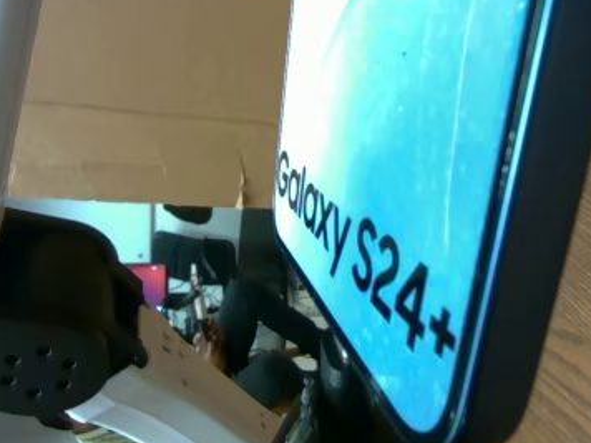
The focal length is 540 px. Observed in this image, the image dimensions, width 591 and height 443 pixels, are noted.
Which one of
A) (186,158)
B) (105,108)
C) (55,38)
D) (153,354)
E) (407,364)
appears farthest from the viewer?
(186,158)

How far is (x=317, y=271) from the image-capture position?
0.080m

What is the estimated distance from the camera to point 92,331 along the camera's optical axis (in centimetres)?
27.4

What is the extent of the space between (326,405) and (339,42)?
56 mm

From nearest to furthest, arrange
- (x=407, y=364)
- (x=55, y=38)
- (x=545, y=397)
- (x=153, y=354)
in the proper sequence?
(x=407, y=364) < (x=153, y=354) < (x=545, y=397) < (x=55, y=38)

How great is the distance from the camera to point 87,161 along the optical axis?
89.2 centimetres

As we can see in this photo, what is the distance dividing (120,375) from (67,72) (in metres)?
0.648

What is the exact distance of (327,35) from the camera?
82mm

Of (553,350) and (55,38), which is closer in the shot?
(553,350)

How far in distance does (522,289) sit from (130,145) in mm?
912

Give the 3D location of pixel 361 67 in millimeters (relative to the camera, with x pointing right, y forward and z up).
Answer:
(8, 67, 19)

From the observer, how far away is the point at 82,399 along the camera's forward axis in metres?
0.288

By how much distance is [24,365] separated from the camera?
0.270 meters

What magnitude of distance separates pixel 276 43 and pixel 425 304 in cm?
88.8

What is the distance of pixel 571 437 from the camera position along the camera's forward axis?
1.073ft

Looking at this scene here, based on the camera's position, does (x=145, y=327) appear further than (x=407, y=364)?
Yes

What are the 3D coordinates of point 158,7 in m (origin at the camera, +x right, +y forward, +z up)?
(-0.198, 0.825, 0.316)

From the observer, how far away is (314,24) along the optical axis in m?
0.090

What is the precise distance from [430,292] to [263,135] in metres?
0.914

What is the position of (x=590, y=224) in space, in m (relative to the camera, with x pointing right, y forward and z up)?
(0.183, 0.314, -0.002)

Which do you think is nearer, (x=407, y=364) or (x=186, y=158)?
(x=407, y=364)

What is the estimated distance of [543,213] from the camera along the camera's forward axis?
38 millimetres
